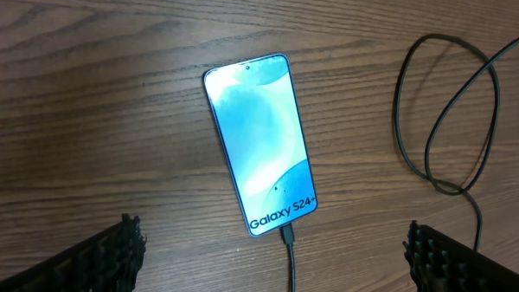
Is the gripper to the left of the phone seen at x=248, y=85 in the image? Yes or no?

No

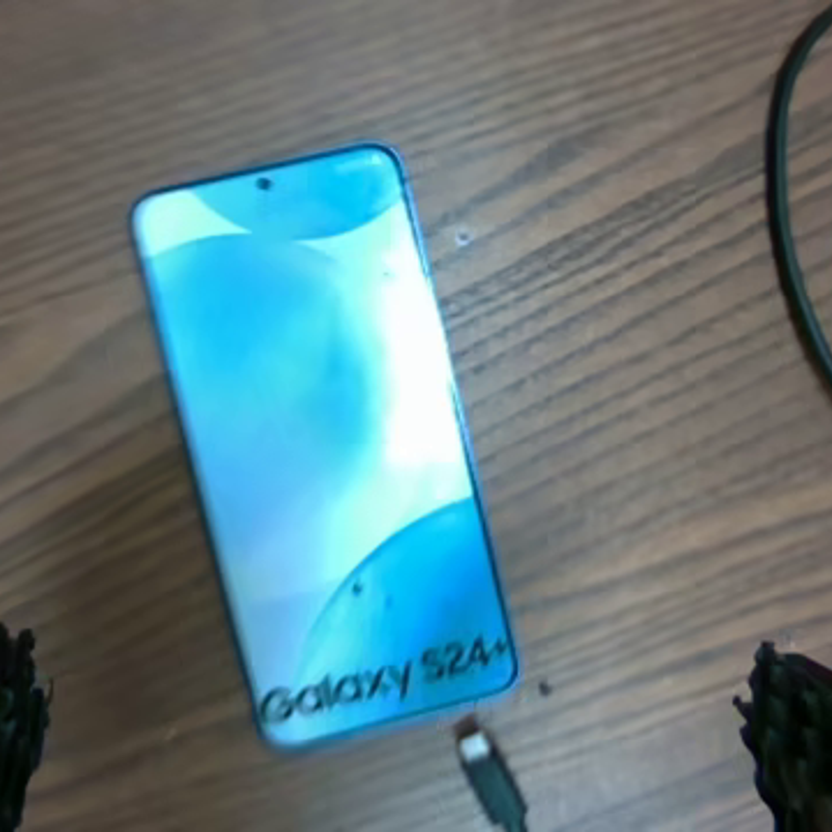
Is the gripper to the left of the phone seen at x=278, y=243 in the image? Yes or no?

No

